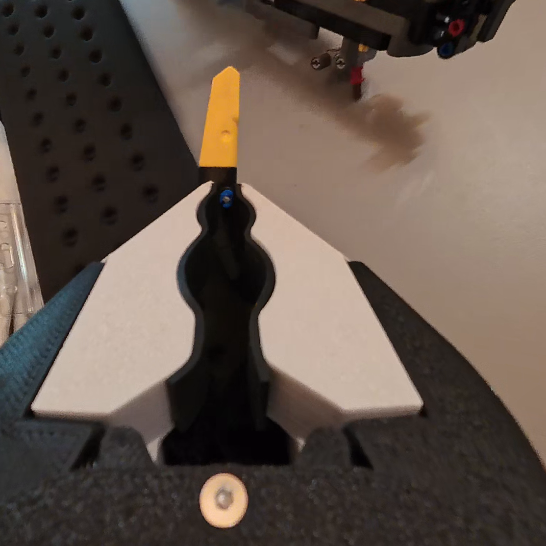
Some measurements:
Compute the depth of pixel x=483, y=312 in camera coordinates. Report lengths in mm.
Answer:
It's about 177 mm away.
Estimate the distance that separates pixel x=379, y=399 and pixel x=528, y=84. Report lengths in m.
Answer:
Roughly 0.198 m in a straight line.
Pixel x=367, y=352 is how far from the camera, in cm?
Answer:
Roughly 7.8 cm.
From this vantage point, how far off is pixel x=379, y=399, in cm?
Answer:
7.0 cm from the camera.
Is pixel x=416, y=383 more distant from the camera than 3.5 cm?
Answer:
yes
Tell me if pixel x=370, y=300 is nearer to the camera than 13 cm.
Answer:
yes
